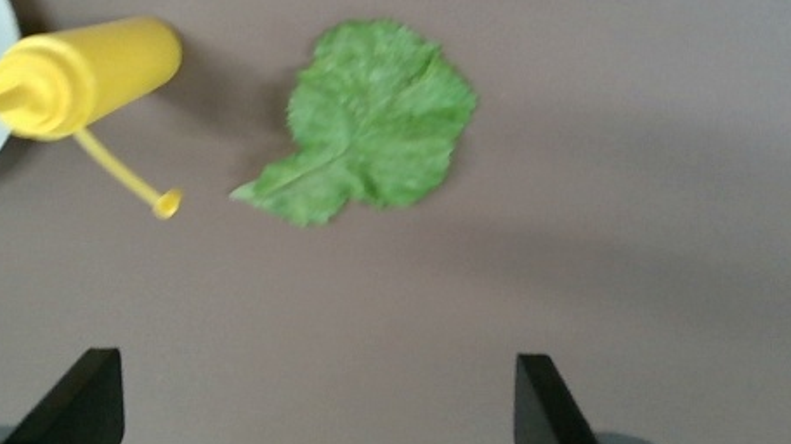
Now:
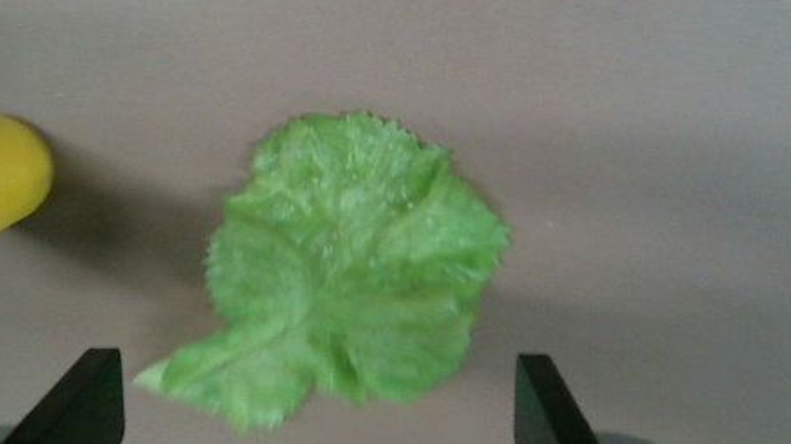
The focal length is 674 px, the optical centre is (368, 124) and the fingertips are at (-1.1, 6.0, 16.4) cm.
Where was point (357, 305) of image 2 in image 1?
[379, 143]
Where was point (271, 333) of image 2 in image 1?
[323, 161]
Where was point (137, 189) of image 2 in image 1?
[237, 68]
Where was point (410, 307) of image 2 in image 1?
[413, 144]
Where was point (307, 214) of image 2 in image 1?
[348, 84]
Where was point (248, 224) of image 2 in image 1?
[311, 89]
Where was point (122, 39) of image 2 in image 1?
out of view
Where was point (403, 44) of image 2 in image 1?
out of view
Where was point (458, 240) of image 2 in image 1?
[444, 100]
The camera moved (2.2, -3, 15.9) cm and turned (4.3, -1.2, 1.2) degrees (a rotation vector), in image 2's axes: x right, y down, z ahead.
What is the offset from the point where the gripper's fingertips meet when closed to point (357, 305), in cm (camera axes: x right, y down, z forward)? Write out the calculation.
Same point in image 1: (379, 143)
Lens distortion: small
Corrected for the turn = (379, 143) rotated by (-4.3, 1.2, -1.2) degrees = (394, 193)
Shift in y = 193 - 305 = -112 px
Pixels from centre = 193 - 124 = 69 px
Depth = (focal length * move down - pixels from centre * move ahead) / shift = (674 * (-3) - 69 * 15.9) / (-112) = (-2022 - 1097.1) / (-112) = -3119.1 / (-112) = 27.8 cm
Right of the camera = (x - centre x) * depth / focal length = (357 - 368) * 27.8 / 674 = -0.5 cm
Down from the camera = (y - centre y) * depth / focal length = (305 - 124) * 27.8 / 674 = 7.5 cm
From the fingertips = (right, down, depth) - fingertips = (-0.5, 7.5, 27.8) - (-1.1, 6.0, 16.4) = (0.6, 1.5, 11.4) cm
If I closed now, would that point be between the fingertips? no
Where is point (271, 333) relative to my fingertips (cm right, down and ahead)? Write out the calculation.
Same point in image 1: (323, 161)
Lens distortion: small
Corrected for the turn = (323, 161) rotated by (-4.3, 1.2, -1.2) degrees = (338, 213)
Shift in y = 213 - 333 = -120 px
Pixels from centre = 213 - 124 = 89 px
Depth = (focal length * move down - pixels from centre * move ahead) / shift = (674 * (-3) - 89 * 15.9) / (-120) = (-2022 - 1415.1) / (-120) = -3437.1 / (-120) = 28.6 cm
Right of the camera = (x - centre x) * depth / focal length = (271 - 368) * 28.6 / 674 = -4.1 cm
Down from the camera = (y - centre y) * depth / focal length = (333 - 124) * 28.6 / 674 = 8.9 cm
From the fingertips = (right, down, depth) - fingertips = (-4.1, 8.9, 28.6) - (-1.1, 6.0, 16.4) = (-3.0, 2.9, 12.2) cm
If I closed now, would that point be between the fingertips? no
